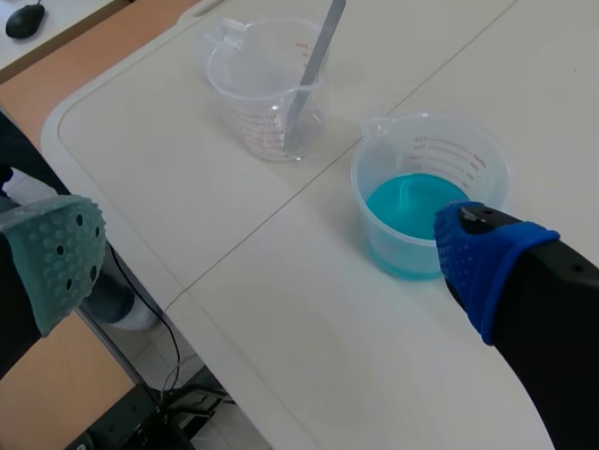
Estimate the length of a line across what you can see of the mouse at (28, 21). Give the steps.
Real size ~ 5.7 cm
Edge pixels: (13, 14), (38, 27)
Size in pixels = sqrt((38 - 13)**2 + (27 - 14)**2) = 28 px
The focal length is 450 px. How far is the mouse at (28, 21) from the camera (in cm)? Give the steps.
Depth = focal length * real size / size in pixels = 450 * 5.7 / 28 = 91.6 cm
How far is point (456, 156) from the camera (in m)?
0.302
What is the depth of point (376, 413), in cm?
28.5
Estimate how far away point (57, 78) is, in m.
0.839
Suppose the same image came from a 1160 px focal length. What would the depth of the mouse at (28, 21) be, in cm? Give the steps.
Depth = focal length * real size / size in pixels = 1160 * 5.7 / 28 = 236.1 cm
